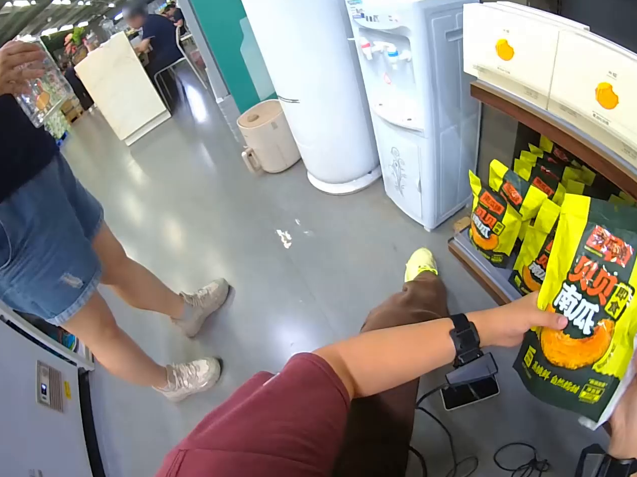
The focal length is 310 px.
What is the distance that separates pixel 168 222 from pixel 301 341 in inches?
48.97

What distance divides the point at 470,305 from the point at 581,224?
2.033 feet

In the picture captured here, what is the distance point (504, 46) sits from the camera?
374 mm

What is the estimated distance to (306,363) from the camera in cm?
30.0

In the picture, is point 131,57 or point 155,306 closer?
point 155,306

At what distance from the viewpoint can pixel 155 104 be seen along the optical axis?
2.256 metres

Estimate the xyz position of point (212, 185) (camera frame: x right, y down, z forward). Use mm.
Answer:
(-636, -314, 1756)

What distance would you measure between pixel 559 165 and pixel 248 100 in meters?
1.455

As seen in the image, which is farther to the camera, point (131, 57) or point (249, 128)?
point (131, 57)

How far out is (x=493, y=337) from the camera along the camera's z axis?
13.62 inches

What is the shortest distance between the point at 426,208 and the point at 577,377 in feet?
2.562

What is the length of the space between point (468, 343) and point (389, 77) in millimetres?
719

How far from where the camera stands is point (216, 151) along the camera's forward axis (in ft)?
6.570

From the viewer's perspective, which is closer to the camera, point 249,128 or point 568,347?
point 568,347

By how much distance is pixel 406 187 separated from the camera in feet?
3.188

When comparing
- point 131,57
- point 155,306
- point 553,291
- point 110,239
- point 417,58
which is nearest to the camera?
point 553,291

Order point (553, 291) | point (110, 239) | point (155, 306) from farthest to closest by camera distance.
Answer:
point (155, 306)
point (110, 239)
point (553, 291)

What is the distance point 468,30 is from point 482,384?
33.58 inches

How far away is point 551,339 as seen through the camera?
0.284 metres

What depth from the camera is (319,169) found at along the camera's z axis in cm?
125.8

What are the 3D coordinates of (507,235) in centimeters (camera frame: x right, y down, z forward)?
(46.6, -0.4, 66.2)

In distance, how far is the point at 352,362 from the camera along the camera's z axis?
35.3 centimetres

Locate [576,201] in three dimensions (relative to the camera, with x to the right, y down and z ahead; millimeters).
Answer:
(326, -44, 288)
